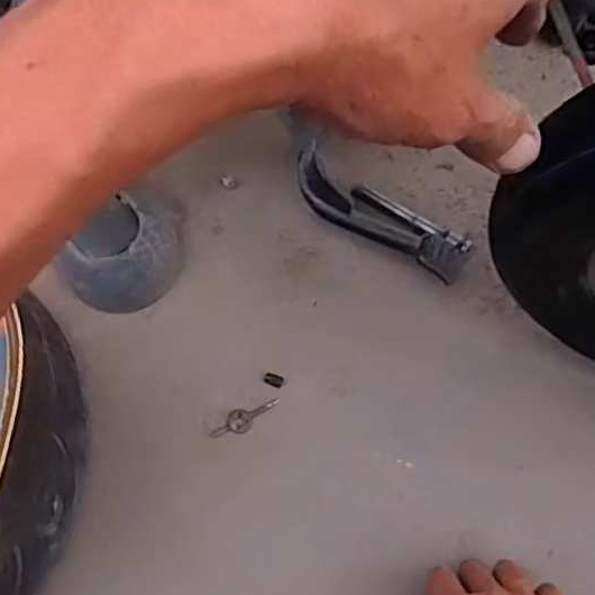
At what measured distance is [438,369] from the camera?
25.30 inches

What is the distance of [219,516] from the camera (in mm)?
580

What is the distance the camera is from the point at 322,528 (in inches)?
23.03

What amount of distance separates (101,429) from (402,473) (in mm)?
260

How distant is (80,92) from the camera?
0.477 ft

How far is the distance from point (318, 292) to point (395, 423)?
141 millimetres

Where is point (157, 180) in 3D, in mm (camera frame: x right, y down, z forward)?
(-141, -118, 695)

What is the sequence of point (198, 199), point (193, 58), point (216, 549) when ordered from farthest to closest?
point (198, 199), point (216, 549), point (193, 58)

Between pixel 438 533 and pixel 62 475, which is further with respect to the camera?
pixel 438 533

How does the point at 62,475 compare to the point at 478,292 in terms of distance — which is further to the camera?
the point at 478,292

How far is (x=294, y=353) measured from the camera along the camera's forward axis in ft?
2.12

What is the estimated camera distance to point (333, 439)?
619mm

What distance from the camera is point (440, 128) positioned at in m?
0.21

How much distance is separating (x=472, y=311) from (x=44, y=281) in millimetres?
397

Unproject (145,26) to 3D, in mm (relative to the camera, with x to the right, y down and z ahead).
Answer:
(-33, -59, 149)

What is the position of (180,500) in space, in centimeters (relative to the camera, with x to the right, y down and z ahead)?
(-9.8, 16.8, 58.0)

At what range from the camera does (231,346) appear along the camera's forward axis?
648mm

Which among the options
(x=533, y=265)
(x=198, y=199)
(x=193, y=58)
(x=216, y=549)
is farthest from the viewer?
(x=198, y=199)

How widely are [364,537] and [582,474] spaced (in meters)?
0.19

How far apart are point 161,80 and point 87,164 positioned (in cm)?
2.4

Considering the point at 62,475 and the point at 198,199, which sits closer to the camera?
the point at 62,475

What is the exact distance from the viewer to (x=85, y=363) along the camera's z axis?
617 millimetres

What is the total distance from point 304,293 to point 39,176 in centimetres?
52.7
